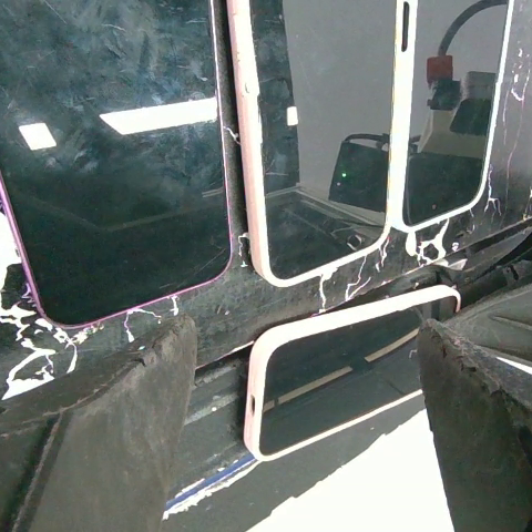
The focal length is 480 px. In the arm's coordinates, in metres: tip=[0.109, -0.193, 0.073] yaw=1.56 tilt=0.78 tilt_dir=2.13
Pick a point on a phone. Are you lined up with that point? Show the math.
Phone: pixel (88, 74)
Going straight down, the gripper lands at: (215, 263)
Offset right in the picture ≈ -0.034 m
Offset up in the picture ≈ 0.072 m
Picture right, in the arm's axes = (cos(yaw), sin(yaw)) = (cos(1.56), sin(1.56)) = (0.011, 1.000)
Picture up, in the arm's axes = (-sin(yaw), cos(yaw)) = (-1.000, 0.011)
Move = offset right * picture right + offset up * picture up = -0.034 * (0.011, 1.000) + 0.072 * (-1.000, 0.011) = (-0.072, -0.033) m
New position = tip + move = (0.109, -0.193) + (-0.072, -0.033) = (0.037, -0.226) m
Length of the move = sqrt((-0.072)^2 + (-0.033)^2) = 0.079 m
Lined up (within 0.02 m)? 0.079 >= 0.02, so no
